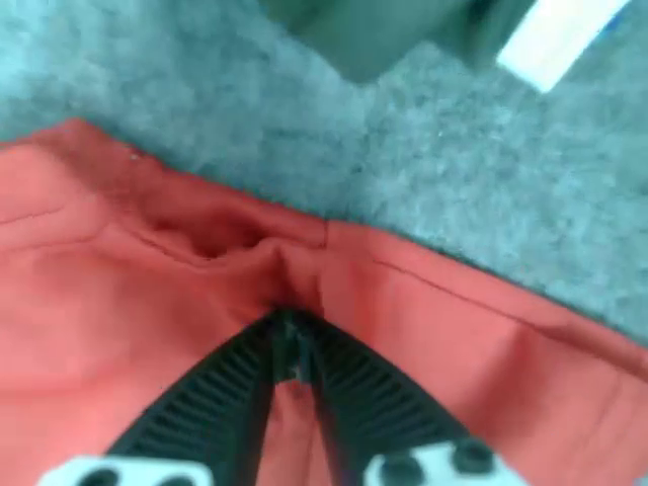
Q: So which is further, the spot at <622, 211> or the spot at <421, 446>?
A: the spot at <622, 211>
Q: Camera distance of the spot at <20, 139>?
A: 13.6 cm
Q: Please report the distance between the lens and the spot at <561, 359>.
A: 11.4 cm
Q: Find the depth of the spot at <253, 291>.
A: 12.5 cm
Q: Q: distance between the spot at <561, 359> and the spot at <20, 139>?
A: 16.2 cm
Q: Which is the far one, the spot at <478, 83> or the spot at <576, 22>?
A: the spot at <478, 83>
